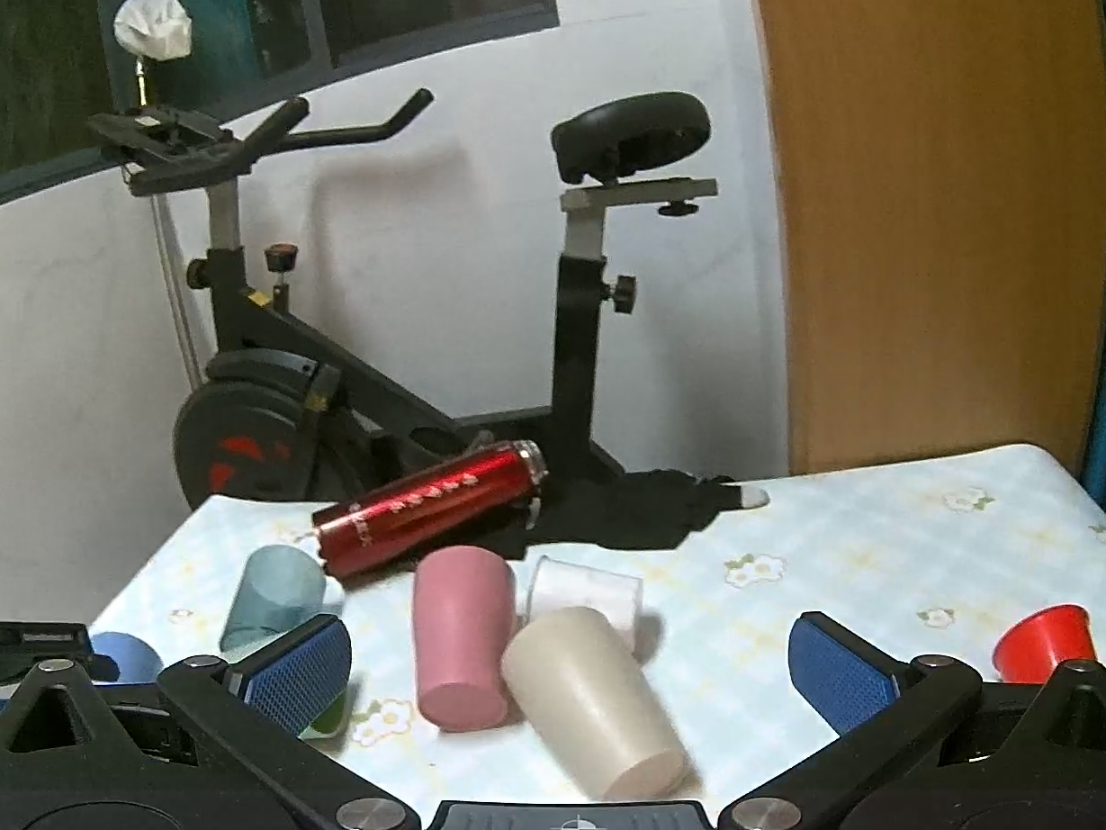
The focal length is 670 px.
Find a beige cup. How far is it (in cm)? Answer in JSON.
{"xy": [593, 701], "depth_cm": 32.3}
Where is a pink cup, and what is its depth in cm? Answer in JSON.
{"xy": [460, 647], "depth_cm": 37.2}
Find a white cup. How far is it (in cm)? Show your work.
Location: (588, 593)
Edges: (529, 590), (639, 615)
Apparent span = √((639 - 529)² + (615 - 590)²) = 113 px
Real span ≈ 6.8 cm
Depth = focal length × real span / apparent span = 670 × 6.8 / 113 = 40.3 cm
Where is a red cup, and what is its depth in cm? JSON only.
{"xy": [1043, 643], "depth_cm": 29.0}
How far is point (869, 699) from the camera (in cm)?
9.7
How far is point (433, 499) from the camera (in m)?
0.529
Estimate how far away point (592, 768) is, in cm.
30.4
